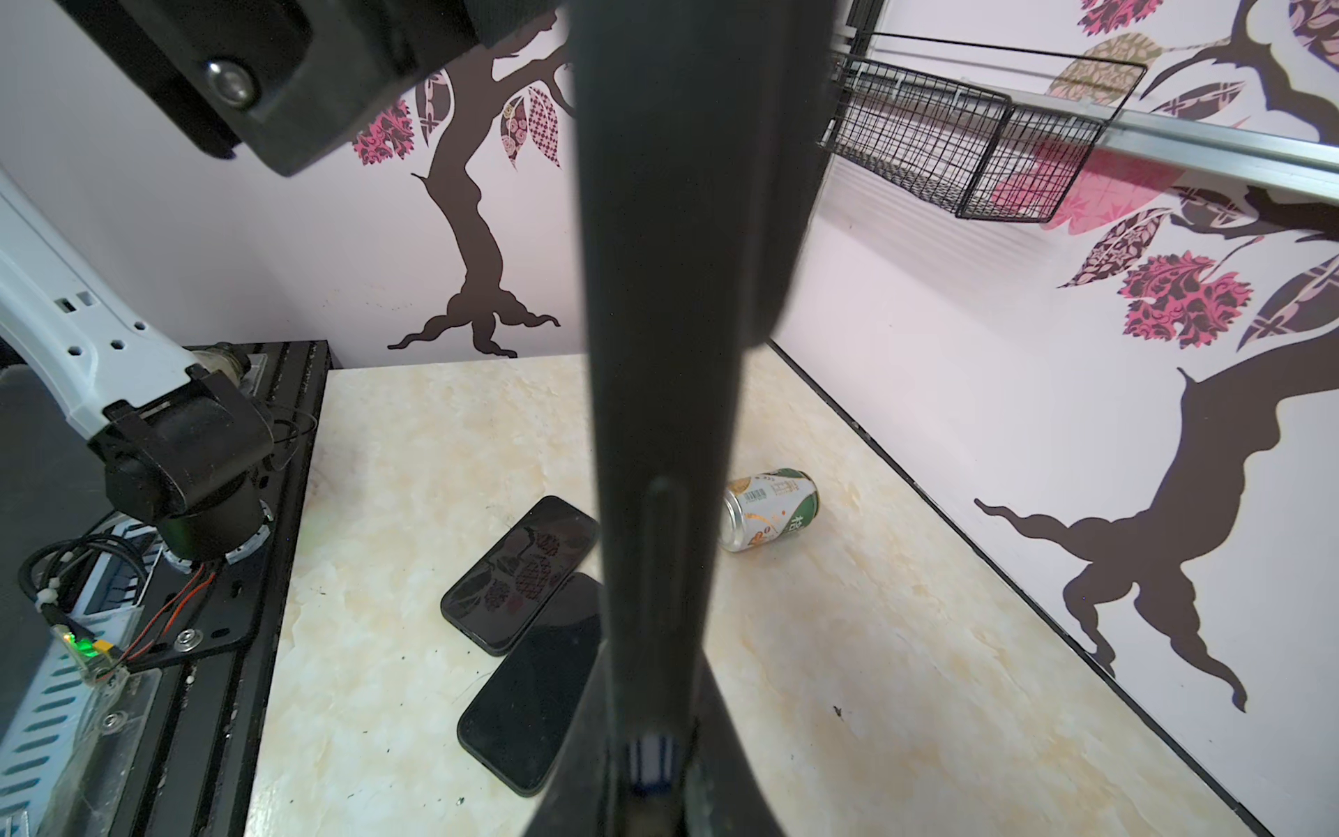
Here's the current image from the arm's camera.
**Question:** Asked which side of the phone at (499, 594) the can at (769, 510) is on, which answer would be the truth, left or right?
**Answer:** Right.

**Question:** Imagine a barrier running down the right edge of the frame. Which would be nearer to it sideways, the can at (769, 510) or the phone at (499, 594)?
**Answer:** The can.

